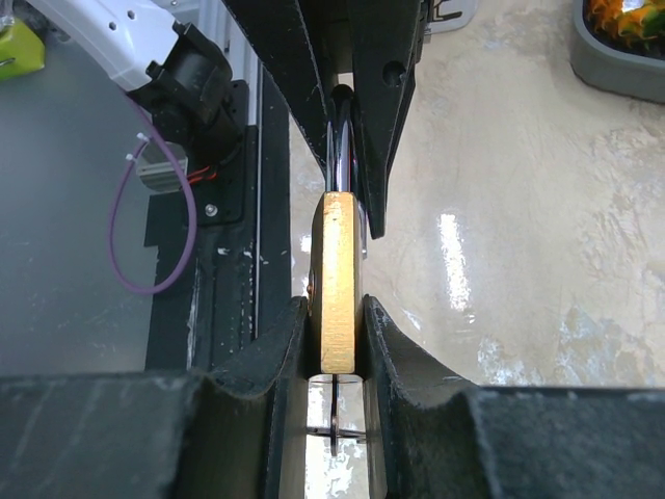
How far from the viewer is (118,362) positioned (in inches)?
16.15

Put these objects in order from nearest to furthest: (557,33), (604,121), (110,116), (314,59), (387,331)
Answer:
(387,331), (314,59), (604,121), (557,33), (110,116)

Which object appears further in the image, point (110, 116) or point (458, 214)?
point (110, 116)

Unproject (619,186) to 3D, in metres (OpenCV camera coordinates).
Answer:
(0.278, -0.069, 0.403)

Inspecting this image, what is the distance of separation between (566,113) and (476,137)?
0.101 meters

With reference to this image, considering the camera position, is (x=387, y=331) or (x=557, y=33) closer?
(x=387, y=331)

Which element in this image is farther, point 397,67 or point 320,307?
point 397,67

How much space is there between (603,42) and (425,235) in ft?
0.944

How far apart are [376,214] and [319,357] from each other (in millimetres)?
91

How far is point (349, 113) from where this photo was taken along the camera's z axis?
14.8 cm

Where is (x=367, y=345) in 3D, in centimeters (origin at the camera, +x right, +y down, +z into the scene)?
(0.6, 2.1, 9.6)

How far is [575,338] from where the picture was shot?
361 mm

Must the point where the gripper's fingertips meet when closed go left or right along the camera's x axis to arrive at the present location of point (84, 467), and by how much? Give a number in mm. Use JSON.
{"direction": "left", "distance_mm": 17}

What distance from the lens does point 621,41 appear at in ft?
1.389

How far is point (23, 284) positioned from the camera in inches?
18.18

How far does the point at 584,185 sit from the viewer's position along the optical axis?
409 millimetres

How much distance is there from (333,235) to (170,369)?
351mm

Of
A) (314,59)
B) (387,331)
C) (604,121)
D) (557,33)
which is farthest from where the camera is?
(557,33)

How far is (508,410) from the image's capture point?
0.106 ft

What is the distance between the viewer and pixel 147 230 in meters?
0.460

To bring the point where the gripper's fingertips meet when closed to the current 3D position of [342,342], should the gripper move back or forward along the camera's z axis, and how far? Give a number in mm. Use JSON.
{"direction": "back", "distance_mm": 46}

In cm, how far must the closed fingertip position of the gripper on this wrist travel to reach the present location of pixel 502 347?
27.1

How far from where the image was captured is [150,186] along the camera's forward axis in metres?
0.480

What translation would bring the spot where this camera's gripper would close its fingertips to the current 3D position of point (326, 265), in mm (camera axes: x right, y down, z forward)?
(-2, -15, -39)

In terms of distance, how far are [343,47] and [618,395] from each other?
0.144 m

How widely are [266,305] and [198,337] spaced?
2.91 inches

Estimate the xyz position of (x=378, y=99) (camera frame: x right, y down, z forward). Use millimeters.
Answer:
(13, -54, 141)
